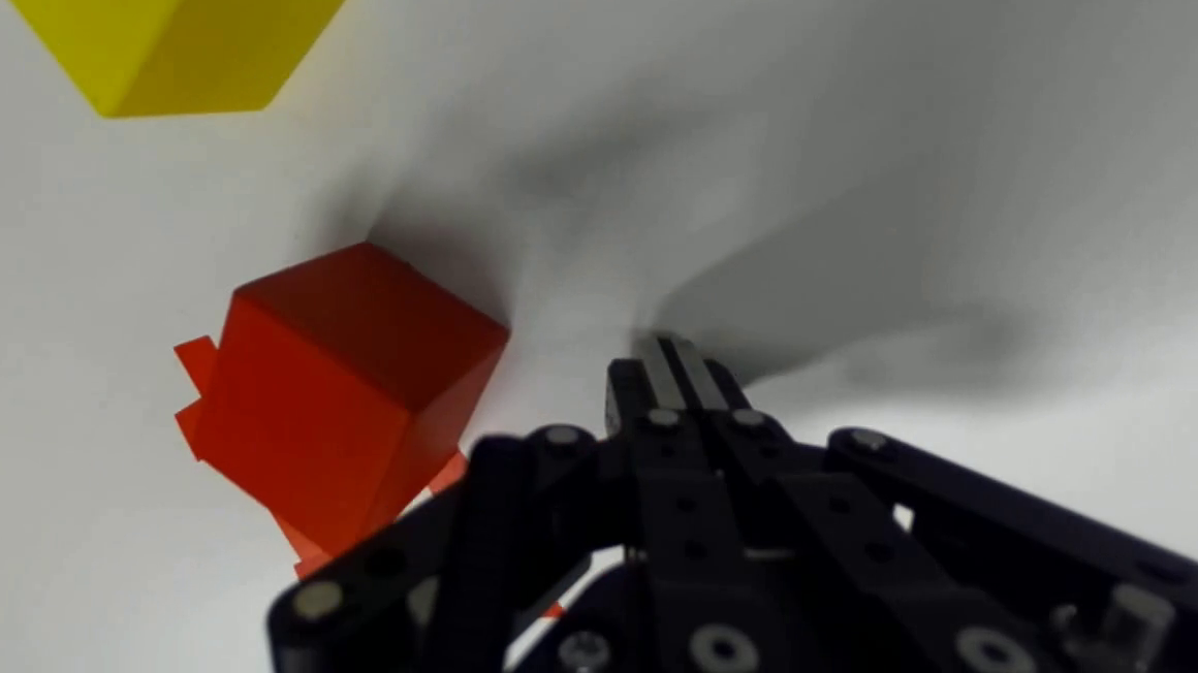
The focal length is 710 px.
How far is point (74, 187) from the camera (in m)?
0.236
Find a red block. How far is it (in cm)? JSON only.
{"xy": [342, 382], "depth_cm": 14.5}
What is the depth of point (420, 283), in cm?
18.8
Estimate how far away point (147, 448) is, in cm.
26.1
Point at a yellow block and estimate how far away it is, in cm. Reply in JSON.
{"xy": [177, 15], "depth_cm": 14.0}
